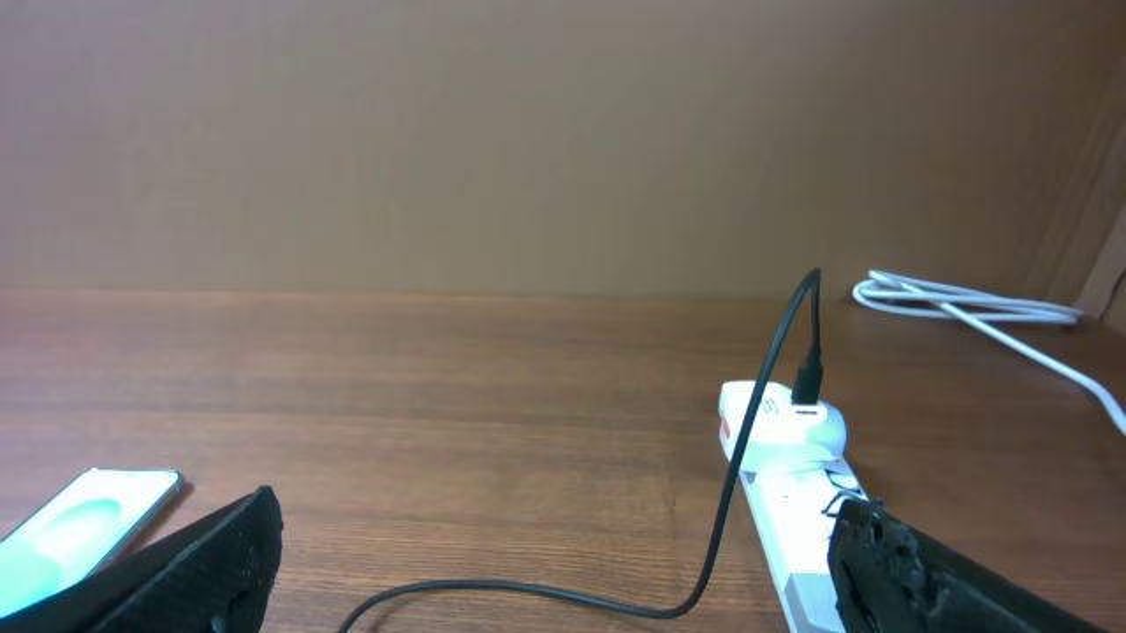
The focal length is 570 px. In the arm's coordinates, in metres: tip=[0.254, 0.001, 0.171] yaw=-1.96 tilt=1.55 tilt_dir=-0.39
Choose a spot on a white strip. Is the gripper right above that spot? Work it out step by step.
White strip: pixel (787, 475)
Spot straight below the gripper: below the image
Gap right in the image ~ 0.135 m
Gap up in the image ~ 0.190 m
Image right, in the arm's axes = (cos(yaw), sin(yaw)) = (cos(-1.96), sin(-1.96)) = (-0.379, -0.925)
Image up, in the arm's axes = (-sin(yaw), cos(yaw)) = (0.925, -0.379)
Move = gap right * image right + gap up * image up = 0.135 * (-0.379, -0.925) + 0.190 * (0.925, -0.379) = (0.125, -0.197) m
New position = tip + move = (0.254, 0.001) + (0.125, -0.197) = (0.379, -0.196) m
Distance to move = sqrt(0.125**2 + (-0.197)**2) = 0.233 m
Lined up (within 0.02 m)? 0.233 >= 0.02, so no
